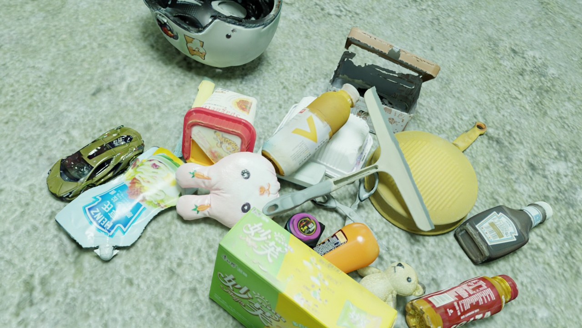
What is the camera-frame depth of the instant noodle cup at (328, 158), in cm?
76.8
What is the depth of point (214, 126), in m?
0.644
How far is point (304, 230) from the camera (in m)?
0.627
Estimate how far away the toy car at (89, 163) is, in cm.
65.5
